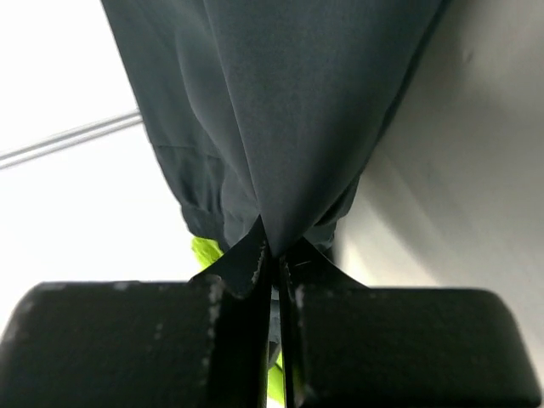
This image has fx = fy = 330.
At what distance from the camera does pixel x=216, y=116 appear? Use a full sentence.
The camera sees pixel x=216, y=116 at a depth of 21.3 cm.
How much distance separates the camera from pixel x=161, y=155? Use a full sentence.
Relative to the camera, pixel x=161, y=155 sits at a depth of 31.0 cm.
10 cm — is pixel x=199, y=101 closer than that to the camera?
No
